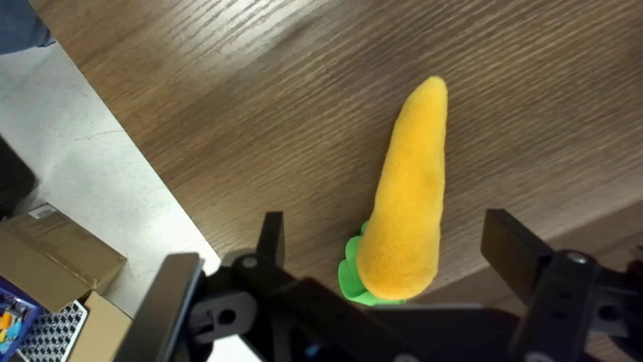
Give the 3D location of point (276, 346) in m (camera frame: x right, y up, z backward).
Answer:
(-0.012, -0.043, -0.097)

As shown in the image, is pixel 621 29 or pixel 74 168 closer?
pixel 621 29

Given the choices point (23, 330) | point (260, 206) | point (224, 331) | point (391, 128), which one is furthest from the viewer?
point (23, 330)

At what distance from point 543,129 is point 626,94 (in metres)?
0.042

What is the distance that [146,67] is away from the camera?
211 mm

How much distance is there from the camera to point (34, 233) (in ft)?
3.107

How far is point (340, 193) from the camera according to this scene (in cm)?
22.2

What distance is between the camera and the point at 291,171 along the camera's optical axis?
0.725ft

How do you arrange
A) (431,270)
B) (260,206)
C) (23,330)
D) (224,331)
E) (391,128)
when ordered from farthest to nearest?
(23,330)
(260,206)
(391,128)
(431,270)
(224,331)

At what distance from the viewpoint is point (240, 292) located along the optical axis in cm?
10.8

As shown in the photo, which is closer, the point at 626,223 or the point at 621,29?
the point at 621,29

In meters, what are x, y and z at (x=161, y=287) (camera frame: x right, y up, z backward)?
(-0.044, -0.029, -0.100)

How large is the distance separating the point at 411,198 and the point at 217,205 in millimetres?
122

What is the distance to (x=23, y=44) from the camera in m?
0.687

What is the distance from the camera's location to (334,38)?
196mm

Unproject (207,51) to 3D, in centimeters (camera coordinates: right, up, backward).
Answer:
(-6.4, 7.3, -20.5)

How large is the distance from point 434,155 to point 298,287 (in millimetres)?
115

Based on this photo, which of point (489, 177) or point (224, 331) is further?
point (489, 177)

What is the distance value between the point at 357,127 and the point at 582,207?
13.6 cm

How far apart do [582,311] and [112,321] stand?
1.115 meters

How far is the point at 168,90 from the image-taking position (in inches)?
8.41

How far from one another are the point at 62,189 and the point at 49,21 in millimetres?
1009

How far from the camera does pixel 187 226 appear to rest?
3.348ft
